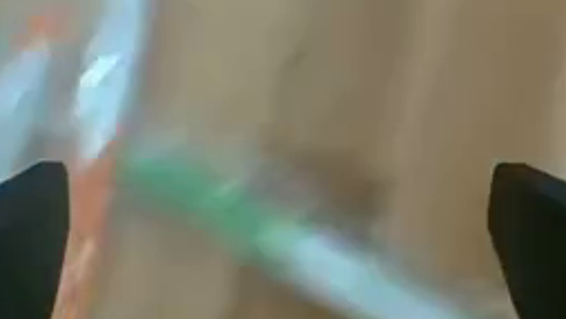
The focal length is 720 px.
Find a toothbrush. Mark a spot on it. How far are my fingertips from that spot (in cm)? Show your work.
Where the fingertips would meet: at (294, 193), depth ≈ 11.0 cm
Toothbrush: at (335, 271), depth ≈ 19.2 cm
Ahead = object depth − fingertip depth = 19.2 − 11.0 = 8.2 cm
Right of the fingertips ≈ 1.9 cm
Down from the fingertips ≈ 3.5 cm
Total distance = √(ahead² + right² + down²) = √(8.2² + 1.9² + 3.5²) = 9.1 cm
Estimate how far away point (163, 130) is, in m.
0.201
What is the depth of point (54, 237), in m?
0.097
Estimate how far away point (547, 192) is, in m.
0.093
